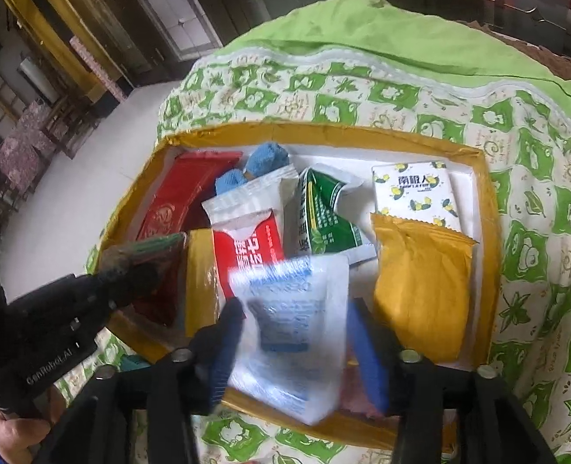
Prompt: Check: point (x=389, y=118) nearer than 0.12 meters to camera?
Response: No.

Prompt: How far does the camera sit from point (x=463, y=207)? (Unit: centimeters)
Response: ~16.1 centimeters.

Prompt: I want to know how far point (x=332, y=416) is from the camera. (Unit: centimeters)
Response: ~11.7 centimeters.

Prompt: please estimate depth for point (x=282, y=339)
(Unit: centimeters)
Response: ~11.6 centimeters.

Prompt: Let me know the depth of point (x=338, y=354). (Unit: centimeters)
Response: ~11.1 centimeters.

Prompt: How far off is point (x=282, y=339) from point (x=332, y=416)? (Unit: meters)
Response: ~0.056 meters.

